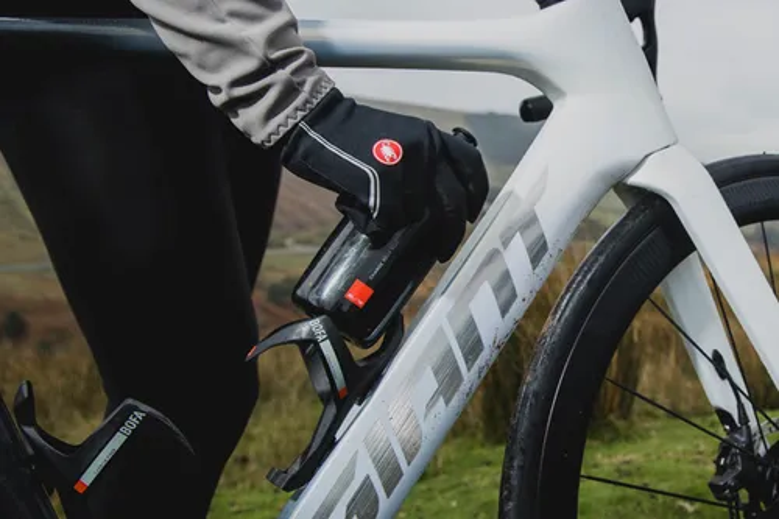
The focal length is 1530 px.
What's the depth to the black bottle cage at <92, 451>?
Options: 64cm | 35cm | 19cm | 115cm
115cm
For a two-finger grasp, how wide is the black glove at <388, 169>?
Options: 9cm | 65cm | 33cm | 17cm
9cm
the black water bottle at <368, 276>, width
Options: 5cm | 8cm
8cm
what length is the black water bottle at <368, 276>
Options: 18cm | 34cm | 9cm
18cm
